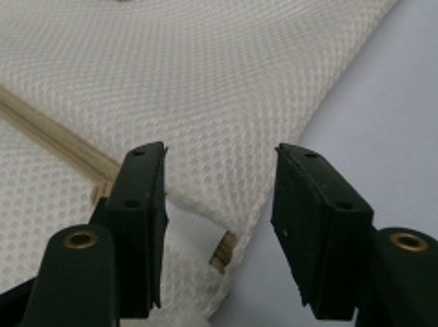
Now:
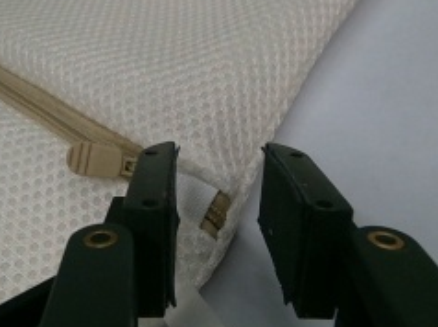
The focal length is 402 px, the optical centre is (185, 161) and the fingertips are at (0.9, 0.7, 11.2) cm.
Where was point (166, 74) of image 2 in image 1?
[181, 123]
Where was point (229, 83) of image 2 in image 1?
[237, 134]
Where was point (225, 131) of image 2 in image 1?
[233, 177]
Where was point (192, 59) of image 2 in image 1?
[204, 110]
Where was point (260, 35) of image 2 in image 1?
[265, 92]
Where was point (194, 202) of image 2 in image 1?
[204, 240]
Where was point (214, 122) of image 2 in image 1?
[224, 168]
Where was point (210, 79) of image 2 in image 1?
[221, 130]
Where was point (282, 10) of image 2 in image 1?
[284, 70]
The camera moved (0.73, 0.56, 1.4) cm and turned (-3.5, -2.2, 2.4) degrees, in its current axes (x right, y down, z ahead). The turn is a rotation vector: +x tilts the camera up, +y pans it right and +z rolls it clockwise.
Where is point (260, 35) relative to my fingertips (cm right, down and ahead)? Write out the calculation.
Match in image 1: (265, 92)
Lens distortion: small
With the camera's turn undone = (265, 92) rotated by (3.5, 2.2, -2.4) degrees = (279, 62)
Parallax in y = 62 - 35 = 27 px
Pixels from centre = 62 - 161 = -99 px
Depth = (focal length * move down - pixels from centre * move ahead) / parallax = (402 * 0.56 - (-99) * 1.4) / 27 = (225.12 - (-138.6)) / 27 = 363.72 / 27 = 13.5 cm
Right of the camera = (x - centre x) * depth / focal length = (260 - 185) * 13.5 / 402 = 2.5 cm
Down from the camera = (y - centre y) * depth / focal length = (35 - 161) * 13.5 / 402 = -4.2 cm
From the fingertips = (right, down, depth) - fingertips = (2.5, -4.2, 13.5) - (0.9, 0.7, 11.2) = (1.6, -4.9, 2.3) cm
Is that point where the fingertips would close? no
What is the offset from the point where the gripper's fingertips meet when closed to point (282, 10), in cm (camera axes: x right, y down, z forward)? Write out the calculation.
Match in image 1: (284, 70)
Lens distortion: small
With the camera's turn undone = (284, 70) rotated by (3.5, 2.2, -2.4) degrees = (298, 38)
Parallax in y = 38 - 10 = 28 px
Pixels from centre = 38 - 161 = -123 px
Depth = (focal length * move down - pixels from centre * move ahead) / parallax = (402 * 0.56 - (-123) * 1.4) / 28 = (225.12 - (-172.2)) / 28 = 397.32 / 28 = 14.2 cm
Right of the camera = (x - centre x) * depth / focal length = (282 - 185) * 14.2 / 402 = 3.4 cm
Down from the camera = (y - centre y) * depth / focal length = (10 - 161) * 14.2 / 402 = -5.3 cm
From the fingertips = (right, down, depth) - fingertips = (3.4, -5.3, 14.2) - (0.9, 0.7, 11.2) = (2.5, -6.0, 3.0) cm
Is that point where the fingertips would close? no
